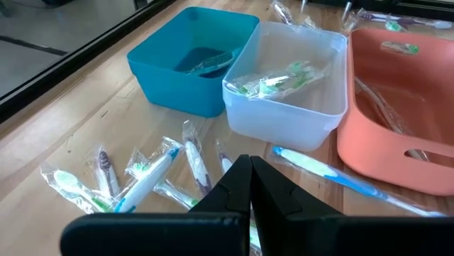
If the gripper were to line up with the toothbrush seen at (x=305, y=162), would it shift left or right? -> right
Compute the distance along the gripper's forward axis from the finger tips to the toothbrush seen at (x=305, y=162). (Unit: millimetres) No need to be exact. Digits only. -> 123
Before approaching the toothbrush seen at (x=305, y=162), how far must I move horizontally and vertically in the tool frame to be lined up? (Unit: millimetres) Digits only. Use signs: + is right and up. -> [71, -61]
